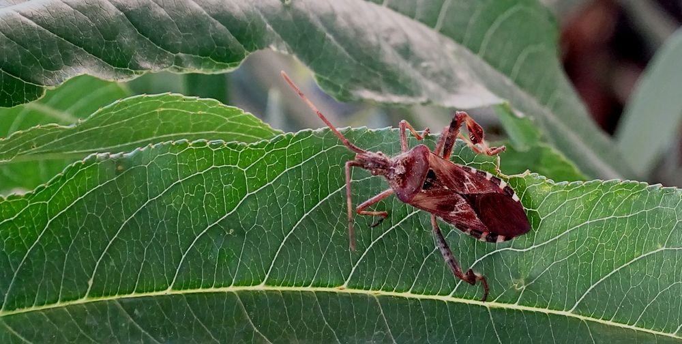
Operator: Please, the length of the insect @ 439,186 in cm?
Robot: It's about 2.8 centimetres long.
